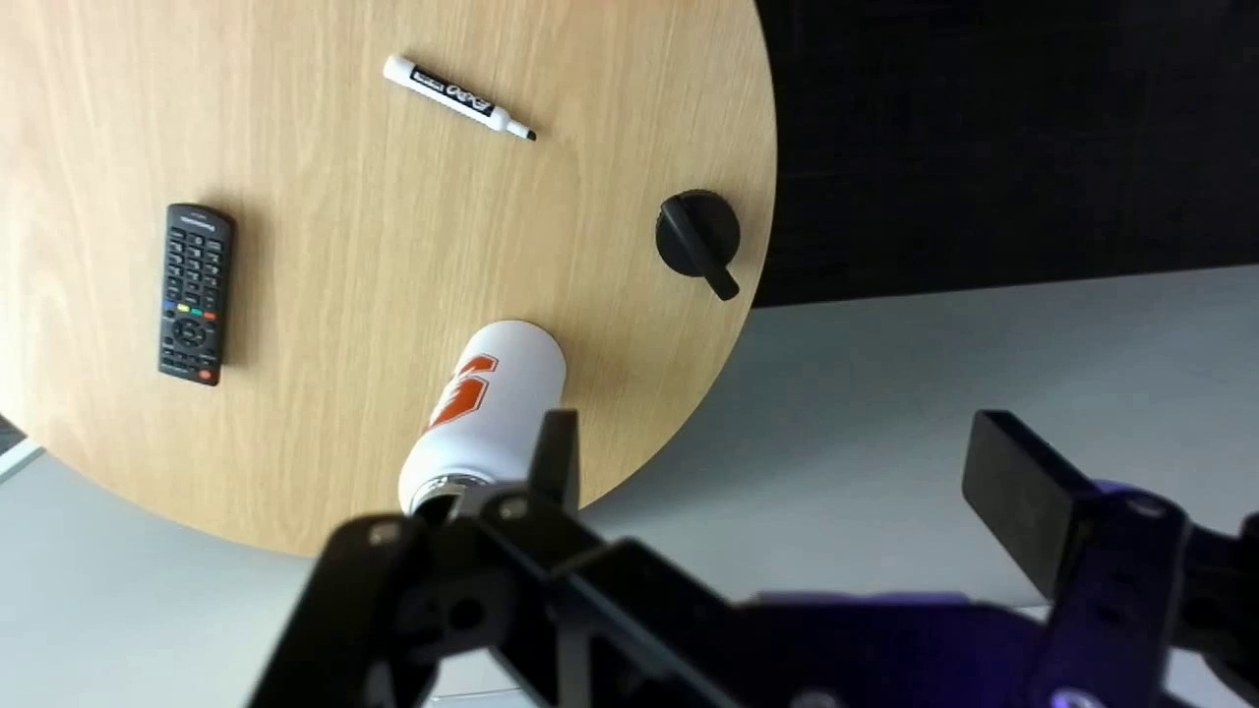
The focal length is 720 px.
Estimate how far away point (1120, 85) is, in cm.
129.9
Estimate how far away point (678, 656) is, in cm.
7.8
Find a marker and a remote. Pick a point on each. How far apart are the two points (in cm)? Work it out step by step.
Marker: pixel (453, 94), depth: about 54.7 cm
Remote: pixel (198, 286), depth: about 59.3 cm
Difference across the image: about 26.3 cm
Depth difference = 59.3 - 54.7 = 4.6 cm
Total distance = sqrt(difference across the image^2 + depth difference^2) = sqrt(26.3^2 + 4.6^2) = 26.7 cm
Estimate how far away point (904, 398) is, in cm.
96.5
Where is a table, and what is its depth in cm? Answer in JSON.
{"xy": [326, 147], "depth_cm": 57.0}
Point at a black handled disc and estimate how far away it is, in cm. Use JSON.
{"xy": [697, 236], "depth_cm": 55.0}
